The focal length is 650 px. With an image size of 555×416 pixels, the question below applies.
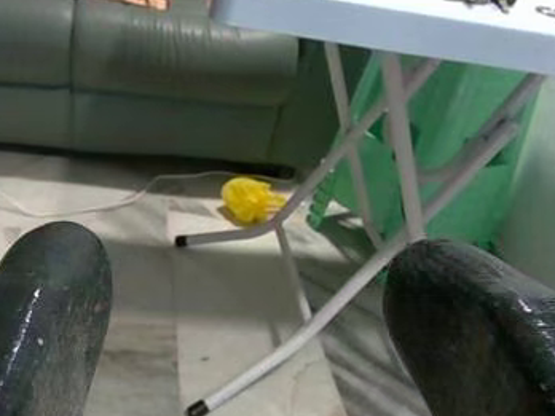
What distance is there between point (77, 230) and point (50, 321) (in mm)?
28

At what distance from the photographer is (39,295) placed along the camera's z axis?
7.2cm

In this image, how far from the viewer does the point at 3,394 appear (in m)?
0.06

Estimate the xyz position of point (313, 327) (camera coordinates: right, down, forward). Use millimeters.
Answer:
(58, 202, 1118)

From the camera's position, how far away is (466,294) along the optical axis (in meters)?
0.08

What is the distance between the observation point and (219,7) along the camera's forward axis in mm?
601

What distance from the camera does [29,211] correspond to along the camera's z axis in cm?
145.4

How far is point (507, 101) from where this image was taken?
99.9 cm

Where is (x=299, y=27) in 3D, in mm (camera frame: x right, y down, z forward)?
(19, -166, 607)

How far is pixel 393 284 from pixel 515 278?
22mm

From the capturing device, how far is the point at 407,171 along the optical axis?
944 mm

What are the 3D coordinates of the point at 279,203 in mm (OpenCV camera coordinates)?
(2, -13, 1648)

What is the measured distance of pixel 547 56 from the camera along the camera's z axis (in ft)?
2.21

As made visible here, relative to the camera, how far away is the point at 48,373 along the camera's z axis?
2.61 inches
